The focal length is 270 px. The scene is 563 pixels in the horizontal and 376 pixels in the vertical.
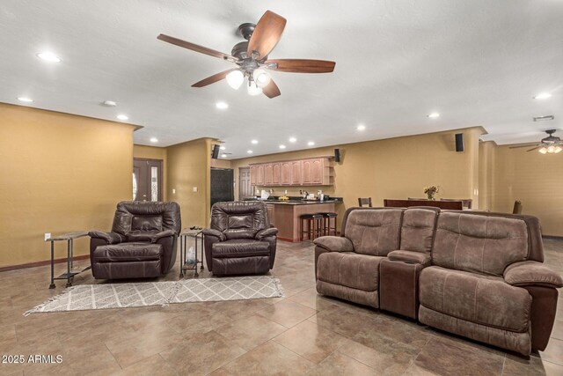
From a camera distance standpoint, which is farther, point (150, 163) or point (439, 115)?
point (150, 163)

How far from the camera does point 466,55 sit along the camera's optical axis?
8.89 ft

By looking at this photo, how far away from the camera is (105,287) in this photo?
3.54 meters

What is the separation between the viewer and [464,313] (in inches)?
90.6

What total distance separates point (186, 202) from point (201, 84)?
5599mm

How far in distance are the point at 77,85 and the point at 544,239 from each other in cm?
1053

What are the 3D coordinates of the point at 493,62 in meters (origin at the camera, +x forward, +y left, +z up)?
(2.87, -2.24, 1.32)

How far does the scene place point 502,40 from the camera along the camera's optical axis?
7.97 feet

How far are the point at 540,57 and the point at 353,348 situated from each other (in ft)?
11.0

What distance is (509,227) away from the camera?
2584 millimetres

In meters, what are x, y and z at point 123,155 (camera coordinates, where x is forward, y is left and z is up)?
(5.57, 3.23, 0.67)

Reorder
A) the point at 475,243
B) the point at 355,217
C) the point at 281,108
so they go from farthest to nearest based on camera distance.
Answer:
the point at 281,108 > the point at 355,217 > the point at 475,243

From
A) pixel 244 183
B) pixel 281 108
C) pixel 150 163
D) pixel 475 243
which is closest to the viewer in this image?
pixel 475 243

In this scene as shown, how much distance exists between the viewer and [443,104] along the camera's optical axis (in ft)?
14.0

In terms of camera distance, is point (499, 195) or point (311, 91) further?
point (499, 195)

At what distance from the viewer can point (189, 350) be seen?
221 centimetres

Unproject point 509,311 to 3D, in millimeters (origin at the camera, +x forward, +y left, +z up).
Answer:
(2115, -1773, -956)

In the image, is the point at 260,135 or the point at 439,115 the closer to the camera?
the point at 439,115

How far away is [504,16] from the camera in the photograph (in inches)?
82.7

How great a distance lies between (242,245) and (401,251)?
83.9 inches

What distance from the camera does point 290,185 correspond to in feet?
30.8

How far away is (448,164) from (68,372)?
6.96 meters

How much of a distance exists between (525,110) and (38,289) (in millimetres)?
7756
